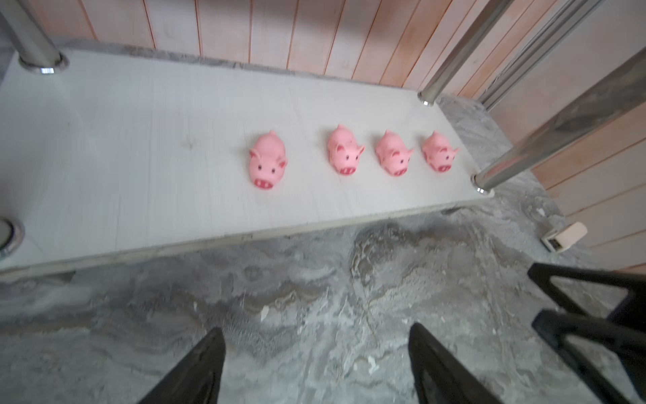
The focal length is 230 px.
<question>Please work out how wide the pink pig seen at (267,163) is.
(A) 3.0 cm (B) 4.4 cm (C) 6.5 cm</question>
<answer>(A)</answer>
